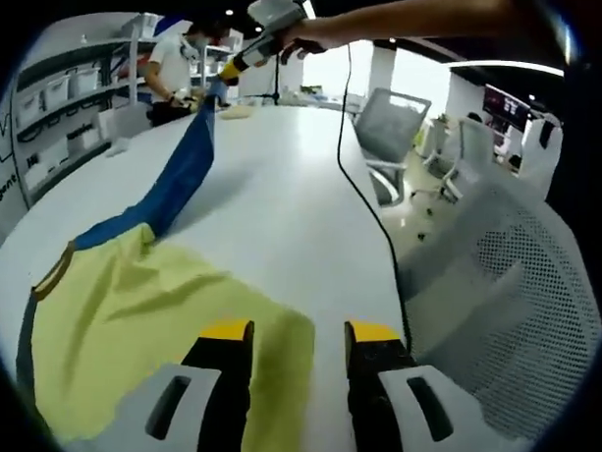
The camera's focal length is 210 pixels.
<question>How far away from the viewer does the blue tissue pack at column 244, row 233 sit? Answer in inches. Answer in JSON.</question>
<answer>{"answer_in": null}</answer>
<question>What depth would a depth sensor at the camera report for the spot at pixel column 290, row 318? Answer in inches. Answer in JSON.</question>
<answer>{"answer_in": 6.3}</answer>
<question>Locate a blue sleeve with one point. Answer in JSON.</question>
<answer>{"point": [185, 175]}</answer>
